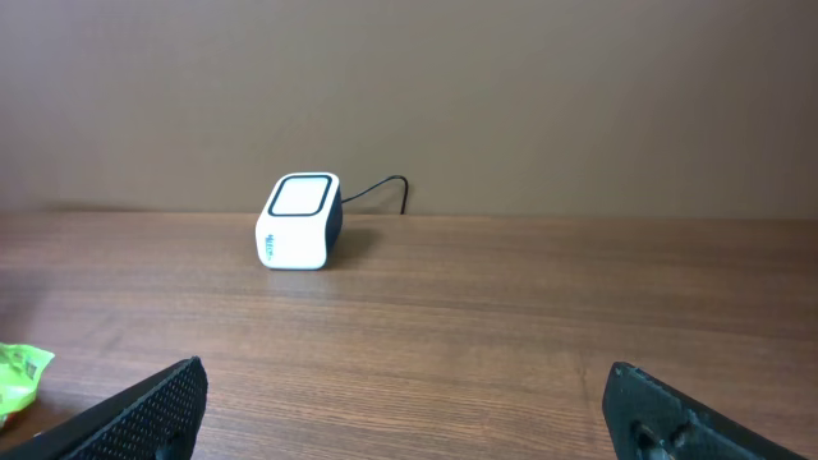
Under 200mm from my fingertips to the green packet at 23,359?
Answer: Nope
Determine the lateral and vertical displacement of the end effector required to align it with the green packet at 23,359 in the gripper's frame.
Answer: 296mm to the left, 153mm down
